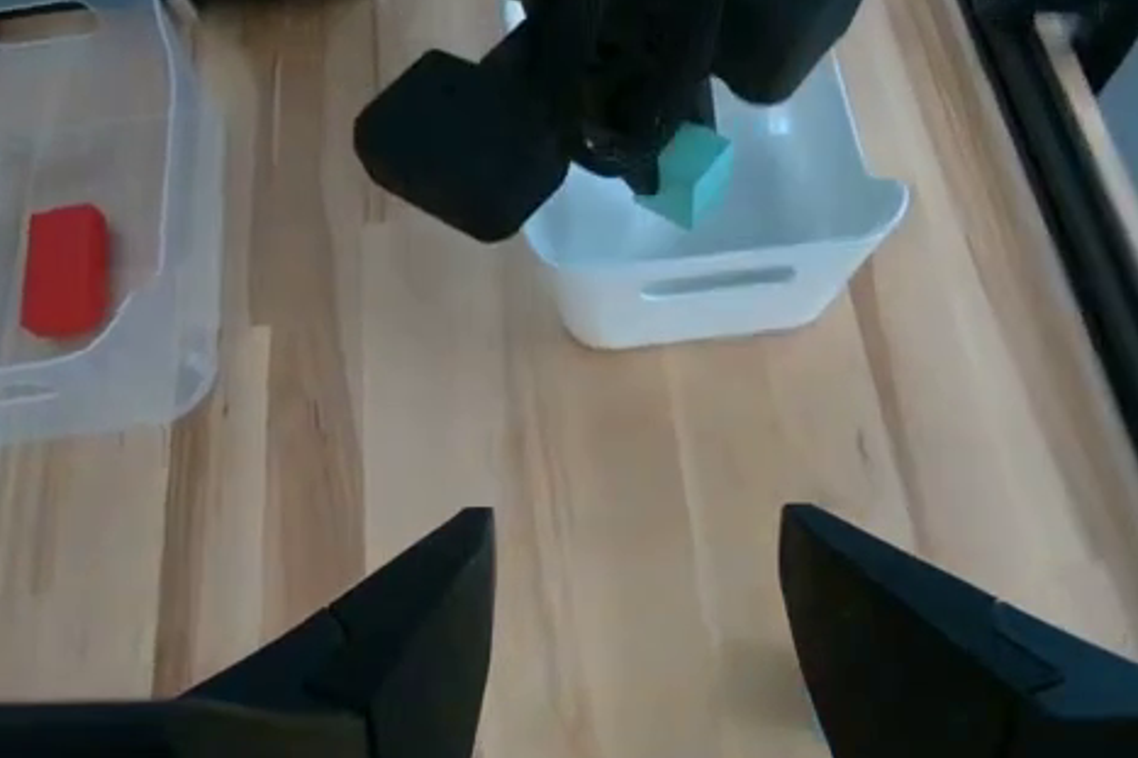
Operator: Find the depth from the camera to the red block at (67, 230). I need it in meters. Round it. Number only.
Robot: 0.38
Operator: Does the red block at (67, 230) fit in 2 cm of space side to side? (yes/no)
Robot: No
